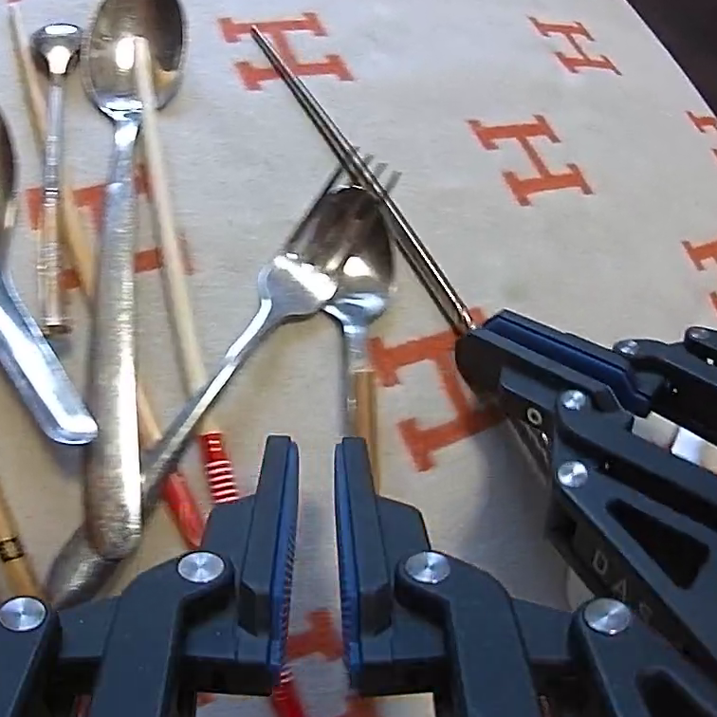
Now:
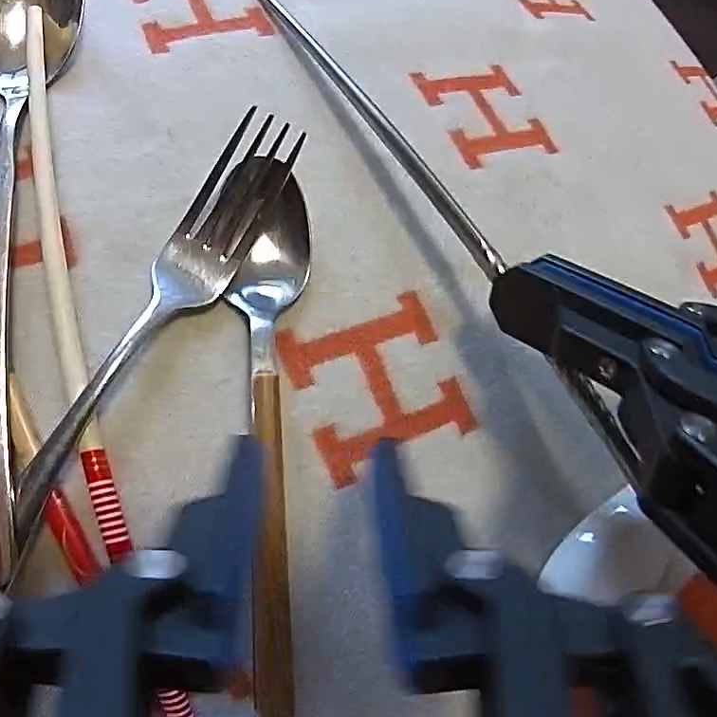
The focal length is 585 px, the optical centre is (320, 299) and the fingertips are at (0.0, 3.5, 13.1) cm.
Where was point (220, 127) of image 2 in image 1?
[311, 161]
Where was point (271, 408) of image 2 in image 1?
[366, 402]
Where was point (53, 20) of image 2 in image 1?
[158, 52]
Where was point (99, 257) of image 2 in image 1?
[212, 267]
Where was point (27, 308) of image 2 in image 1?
[147, 309]
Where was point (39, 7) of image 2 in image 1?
[146, 39]
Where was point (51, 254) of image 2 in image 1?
[171, 262]
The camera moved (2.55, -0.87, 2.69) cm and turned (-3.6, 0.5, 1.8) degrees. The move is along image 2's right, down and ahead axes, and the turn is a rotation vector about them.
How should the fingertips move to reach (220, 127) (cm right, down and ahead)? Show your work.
In image 1: (311, 161)
Lens distortion: small
Corrected for the turn = (311, 161) rotated by (3.6, -0.5, -1.8) degrees = (301, 122)
Shift in x = 301 - 220 = 81 px
Pixels from centre = 301 - 320 = -19 px
Depth = (focal length · move right - pixels from centre · move ahead) / shift = (585 · 2.55 - (-19) · 2.69) / 81 = (1491.75 - (-51.11)) / 81 = 1542.86 / 81 = 19.0 cm
Right of the camera ≈ -3.4 cm
Down from the camera ≈ -5.8 cm
From the fingertips = (right, down, depth) - fingertips = (-3.4, -5.8, 19.0) - (0.0, 3.5, 13.1) = (-3.4, -9.3, 5.9) cm
Between the fingers? no
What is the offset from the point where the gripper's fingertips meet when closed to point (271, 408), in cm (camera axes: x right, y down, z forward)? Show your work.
In image 1: (366, 402)
Lens distortion: small
Corrected for the turn = (366, 402) rotated by (3.6, -0.5, -1.8) degrees = (363, 363)
Shift in x = 363 - 271 = 92 px
Pixels from centre = 363 - 320 = 43 px
Depth = (focal length · move right - pixels from centre · move ahead) / shift = (585 · 2.55 - 43 · 2.69) / 92 = (1491.75 - 115.67) / 92 = 1376.08 / 92 = 15.0 cm
Right of the camera = (x - centre x) · depth / focal length = (271 - 320) · 15.0 / 585 = -1.3 cm
Down from the camera = (y - centre y) · depth / focal length = (408 - 299) · 15.0 / 585 = 2.8 cm
From the fingertips = (right, down, depth) - fingertips = (-1.3, 2.8, 15.0) - (0.0, 3.5, 13.1) = (-1.3, -0.7, 1.9) cm
Between the fingers? no
